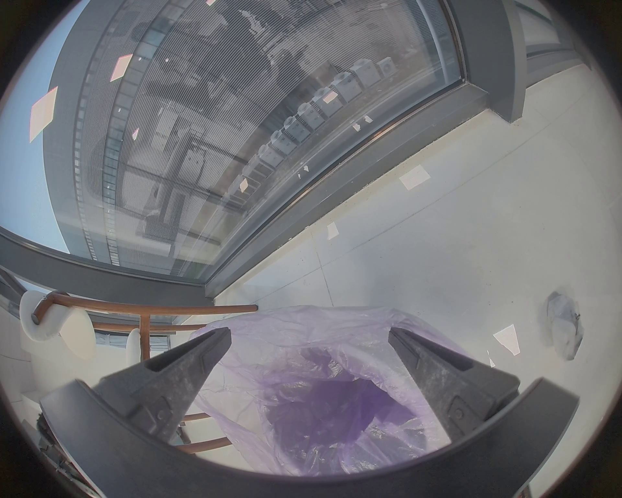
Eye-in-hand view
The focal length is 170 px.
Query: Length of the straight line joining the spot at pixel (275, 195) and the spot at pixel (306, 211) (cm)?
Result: 13.4 centimeters.
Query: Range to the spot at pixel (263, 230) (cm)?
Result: 56.9 centimeters.
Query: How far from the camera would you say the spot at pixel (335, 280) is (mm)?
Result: 415 millimeters.
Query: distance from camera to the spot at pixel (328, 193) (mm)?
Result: 422 millimeters.
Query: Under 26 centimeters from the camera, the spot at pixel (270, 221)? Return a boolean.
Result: False
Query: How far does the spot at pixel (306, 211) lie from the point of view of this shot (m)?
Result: 0.465 meters.
